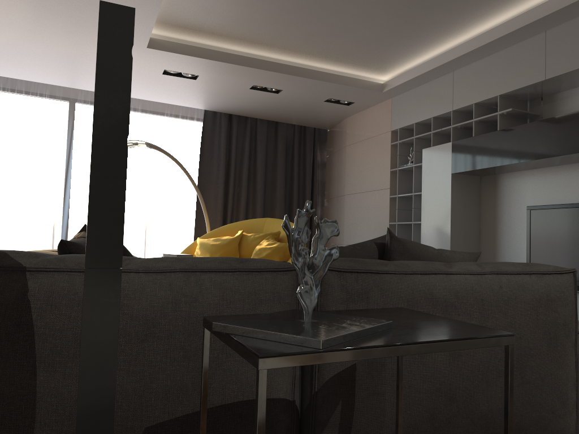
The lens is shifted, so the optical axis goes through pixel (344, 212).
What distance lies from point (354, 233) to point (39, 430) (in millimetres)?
5508

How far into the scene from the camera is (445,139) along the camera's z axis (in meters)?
5.37

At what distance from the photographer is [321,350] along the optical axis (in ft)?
2.96

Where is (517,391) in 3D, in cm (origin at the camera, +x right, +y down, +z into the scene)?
(60, 63, 173)

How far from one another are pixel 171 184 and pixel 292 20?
3597 mm

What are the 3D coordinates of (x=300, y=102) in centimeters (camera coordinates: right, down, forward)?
(-56, -140, 635)

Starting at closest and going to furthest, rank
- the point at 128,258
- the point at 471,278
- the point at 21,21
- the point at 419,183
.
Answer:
the point at 128,258, the point at 471,278, the point at 21,21, the point at 419,183

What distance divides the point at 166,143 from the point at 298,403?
6090 mm

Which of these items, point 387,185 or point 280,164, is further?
point 280,164

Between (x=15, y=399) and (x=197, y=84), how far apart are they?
4.92 m

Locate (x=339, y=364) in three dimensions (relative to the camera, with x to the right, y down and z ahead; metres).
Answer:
(-0.02, 0.48, 1.57)

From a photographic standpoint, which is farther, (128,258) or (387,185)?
(387,185)

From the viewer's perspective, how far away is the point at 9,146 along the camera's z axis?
606 centimetres

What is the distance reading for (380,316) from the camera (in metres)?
1.32

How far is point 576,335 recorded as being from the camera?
1.89m

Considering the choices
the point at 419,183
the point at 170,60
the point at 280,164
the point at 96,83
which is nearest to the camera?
the point at 96,83

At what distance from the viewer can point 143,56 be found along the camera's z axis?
487 centimetres

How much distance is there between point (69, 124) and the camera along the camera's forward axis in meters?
6.38

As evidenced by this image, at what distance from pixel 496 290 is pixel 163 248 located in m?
6.03

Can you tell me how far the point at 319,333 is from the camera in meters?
0.97

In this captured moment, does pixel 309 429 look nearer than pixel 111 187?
No

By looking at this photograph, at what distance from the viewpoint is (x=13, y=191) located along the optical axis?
5.99 m

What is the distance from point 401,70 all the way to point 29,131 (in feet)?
15.0
